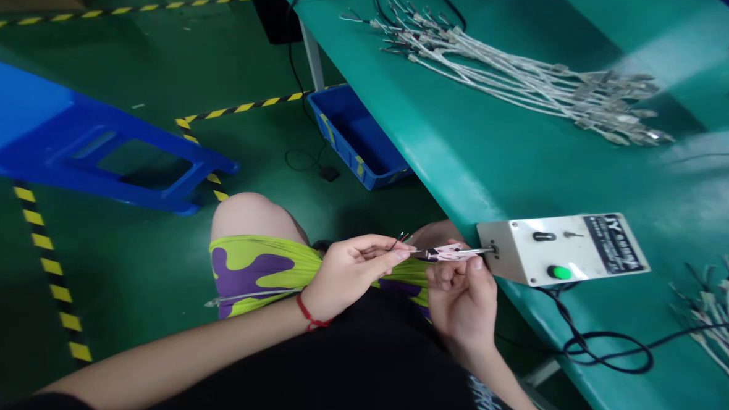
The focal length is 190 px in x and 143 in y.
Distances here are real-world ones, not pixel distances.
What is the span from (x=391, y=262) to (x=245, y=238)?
1.070 ft

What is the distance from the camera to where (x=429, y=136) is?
295 mm

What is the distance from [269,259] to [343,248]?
0.25 m

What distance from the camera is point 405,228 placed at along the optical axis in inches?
40.12

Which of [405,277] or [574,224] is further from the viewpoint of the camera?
[405,277]

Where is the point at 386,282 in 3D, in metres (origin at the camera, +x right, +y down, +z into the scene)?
(0.050, 0.224, 0.432)

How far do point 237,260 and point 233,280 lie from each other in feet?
0.16

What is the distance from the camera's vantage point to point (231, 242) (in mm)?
406

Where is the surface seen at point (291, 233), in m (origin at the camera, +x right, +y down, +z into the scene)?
(-0.176, 0.089, 0.485)

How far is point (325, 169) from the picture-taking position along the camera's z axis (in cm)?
102.1

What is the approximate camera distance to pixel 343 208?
3.397 feet

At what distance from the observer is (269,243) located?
1.370ft

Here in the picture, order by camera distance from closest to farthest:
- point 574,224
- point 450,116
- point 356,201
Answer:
1. point 574,224
2. point 450,116
3. point 356,201

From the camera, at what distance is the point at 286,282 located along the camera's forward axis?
15.44 inches

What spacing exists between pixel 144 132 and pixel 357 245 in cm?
94.4

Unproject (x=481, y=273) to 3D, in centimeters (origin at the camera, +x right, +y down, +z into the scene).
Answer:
(13.0, 10.1, 21.2)

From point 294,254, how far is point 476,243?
1.145ft

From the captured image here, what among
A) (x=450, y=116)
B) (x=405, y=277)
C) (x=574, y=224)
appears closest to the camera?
(x=574, y=224)

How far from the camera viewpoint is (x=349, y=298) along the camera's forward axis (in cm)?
21.4

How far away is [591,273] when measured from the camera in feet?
0.67

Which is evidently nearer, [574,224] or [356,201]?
[574,224]

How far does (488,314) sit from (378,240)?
6.01 inches
